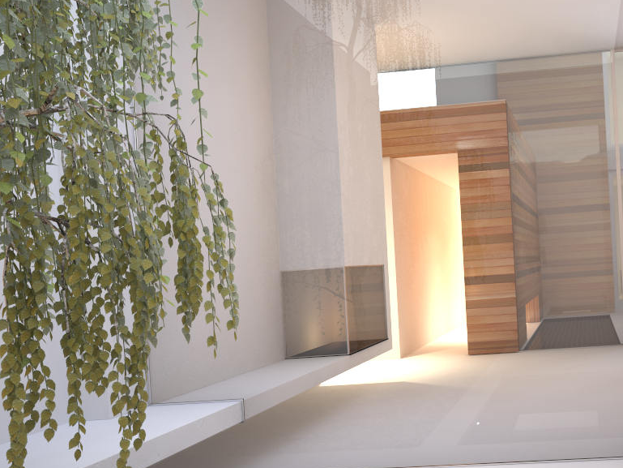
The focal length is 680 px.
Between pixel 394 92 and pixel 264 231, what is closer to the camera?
pixel 394 92

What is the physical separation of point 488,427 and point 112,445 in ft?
5.23

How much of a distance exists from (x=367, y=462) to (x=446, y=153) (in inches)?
62.3

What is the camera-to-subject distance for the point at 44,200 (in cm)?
174

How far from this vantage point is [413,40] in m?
3.43

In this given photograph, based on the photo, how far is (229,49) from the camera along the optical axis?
149 inches

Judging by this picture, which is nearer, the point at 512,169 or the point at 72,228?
the point at 72,228

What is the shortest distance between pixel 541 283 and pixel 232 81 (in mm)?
1881

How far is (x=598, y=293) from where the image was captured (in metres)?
3.03

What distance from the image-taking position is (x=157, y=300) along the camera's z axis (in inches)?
59.8

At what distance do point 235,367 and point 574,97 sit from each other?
2154mm

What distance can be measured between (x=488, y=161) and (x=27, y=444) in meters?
2.29

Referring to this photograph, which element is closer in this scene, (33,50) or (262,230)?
(33,50)

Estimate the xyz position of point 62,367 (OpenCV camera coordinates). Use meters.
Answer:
(-1.09, 0.63, 3.67)

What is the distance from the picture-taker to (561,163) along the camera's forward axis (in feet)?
10.3

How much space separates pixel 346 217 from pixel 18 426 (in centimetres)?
220

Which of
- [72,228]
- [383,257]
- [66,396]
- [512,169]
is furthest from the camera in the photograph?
[66,396]

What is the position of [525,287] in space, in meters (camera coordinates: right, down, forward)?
(1.00, 0.26, 3.17)

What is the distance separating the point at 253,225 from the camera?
3713 millimetres

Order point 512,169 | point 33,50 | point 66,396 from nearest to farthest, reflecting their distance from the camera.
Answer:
point 33,50 → point 512,169 → point 66,396

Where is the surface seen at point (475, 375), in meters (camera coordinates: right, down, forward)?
(0.79, 0.69, 3.25)

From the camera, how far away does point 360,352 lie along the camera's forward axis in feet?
11.4

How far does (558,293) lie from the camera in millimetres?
3104
